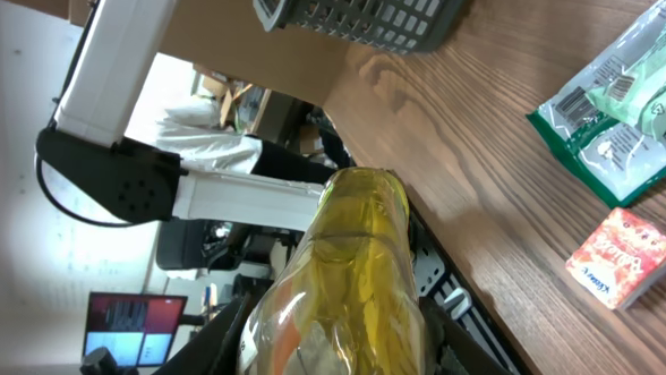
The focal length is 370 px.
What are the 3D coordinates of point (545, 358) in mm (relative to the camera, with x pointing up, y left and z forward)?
(-174, -217, 373)

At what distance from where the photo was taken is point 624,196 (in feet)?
1.068

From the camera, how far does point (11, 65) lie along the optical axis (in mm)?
1934

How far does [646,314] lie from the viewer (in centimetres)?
30.6

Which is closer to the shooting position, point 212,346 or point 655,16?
point 212,346

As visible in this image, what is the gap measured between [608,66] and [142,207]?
0.477 metres

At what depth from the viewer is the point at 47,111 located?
2126 millimetres

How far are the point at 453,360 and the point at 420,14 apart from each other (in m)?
0.583

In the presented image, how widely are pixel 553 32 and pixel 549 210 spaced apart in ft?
0.694

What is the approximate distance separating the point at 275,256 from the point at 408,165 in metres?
2.940

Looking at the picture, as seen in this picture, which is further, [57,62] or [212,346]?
[57,62]

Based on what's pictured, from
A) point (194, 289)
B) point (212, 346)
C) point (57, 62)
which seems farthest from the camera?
point (194, 289)

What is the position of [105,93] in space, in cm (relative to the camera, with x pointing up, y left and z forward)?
(8.9, 21.4, 34.3)

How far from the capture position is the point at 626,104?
31.1cm

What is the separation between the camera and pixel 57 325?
323.6cm

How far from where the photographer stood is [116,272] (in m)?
3.073

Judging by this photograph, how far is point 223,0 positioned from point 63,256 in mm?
2878

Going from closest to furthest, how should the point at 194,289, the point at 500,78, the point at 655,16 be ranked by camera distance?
the point at 655,16 → the point at 500,78 → the point at 194,289

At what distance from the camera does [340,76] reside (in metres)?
0.945

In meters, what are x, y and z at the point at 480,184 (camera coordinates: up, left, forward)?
(0.005, -0.195, 0.483)

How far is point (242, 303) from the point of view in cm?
8.8

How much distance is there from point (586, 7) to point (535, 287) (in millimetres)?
311
